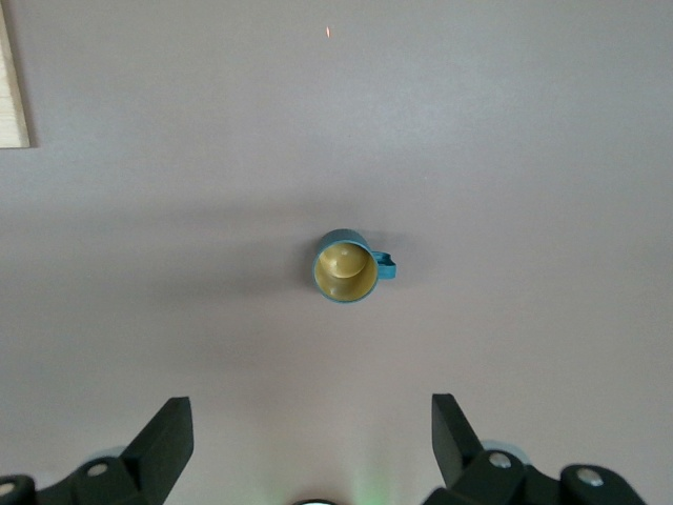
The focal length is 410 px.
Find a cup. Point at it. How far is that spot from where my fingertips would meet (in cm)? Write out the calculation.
Where the fingertips would meet: at (312, 402), depth ≈ 16.4 cm
Cup: at (349, 268), depth ≈ 58.1 cm
Forward = object depth − fingertip depth = 58.1 − 16.4 = 41.7 cm
Right of the fingertips ≈ 2.6 cm
Down from the fingertips ≈ -3.9 cm
Straight-line distance = √(forward² + right² + down²) = √(41.7² + 2.6² + (-3.9)²) = 42.0 cm
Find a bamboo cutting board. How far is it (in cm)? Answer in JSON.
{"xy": [17, 134], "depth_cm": 53.6}
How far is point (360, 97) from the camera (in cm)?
53.6
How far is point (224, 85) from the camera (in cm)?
53.2
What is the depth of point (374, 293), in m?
0.604
